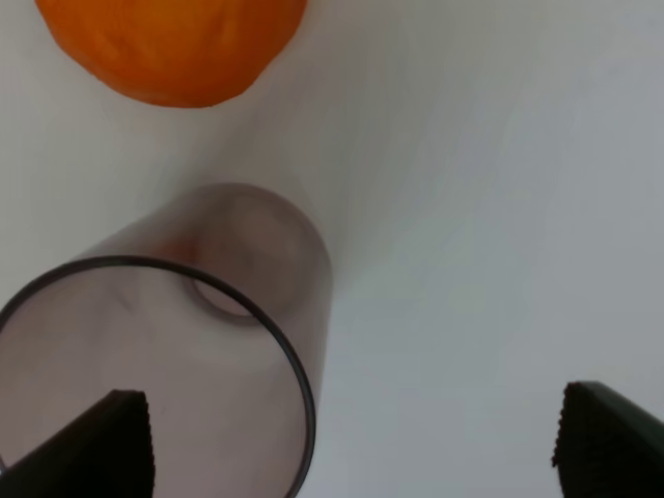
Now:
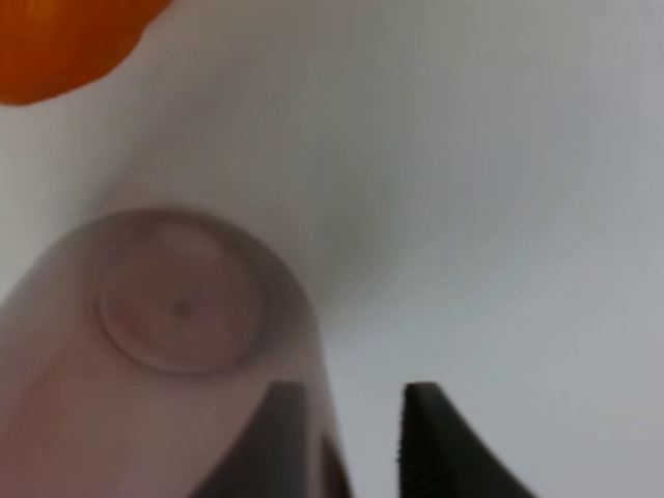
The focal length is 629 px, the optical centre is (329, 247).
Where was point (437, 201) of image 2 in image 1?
[453, 190]
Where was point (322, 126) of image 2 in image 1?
[372, 135]
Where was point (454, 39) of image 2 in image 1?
[462, 75]
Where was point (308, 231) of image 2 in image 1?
[361, 213]
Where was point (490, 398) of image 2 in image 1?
[498, 352]
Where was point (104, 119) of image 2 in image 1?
[224, 133]
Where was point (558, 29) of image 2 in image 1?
[531, 68]
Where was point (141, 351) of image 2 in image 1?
[234, 307]
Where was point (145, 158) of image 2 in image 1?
[250, 159]
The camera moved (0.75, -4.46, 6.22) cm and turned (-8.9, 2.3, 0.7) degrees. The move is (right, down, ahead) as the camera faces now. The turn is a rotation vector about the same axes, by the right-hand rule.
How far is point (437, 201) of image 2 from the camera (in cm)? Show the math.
Same point in image 1: (453, 190)
Lens distortion: small
With the camera's turn undone = (453, 190) rotated by (8.9, -2.3, -0.7) degrees = (429, 89)
Shift in y = 89 - 201 = -112 px
Pixels from centre = 89 - 247 = -158 px
Depth = (focal length * move down - pixels from centre * move ahead) / shift = (629 * (-4.46) - (-158) * 6.22) / (-112) = (-2805.34 - (-982.76)) / (-112) = -1822.58 / (-112) = 16.3 cm
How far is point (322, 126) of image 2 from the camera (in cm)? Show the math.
Same point in image 1: (372, 135)
Lens distortion: small
With the camera's turn undone = (372, 135) rotated by (8.9, -2.3, -0.7) degrees = (346, 30)
Shift in y = 30 - 126 = -96 px
Pixels from centre = 30 - 247 = -217 px
Depth = (focal length * move down - pixels from centre * move ahead) / shift = (629 * (-4.46) - (-217) * 6.22) / (-96) = (-2805.34 - (-1349.74)) / (-96) = -1455.6 / (-96) = 15.2 cm
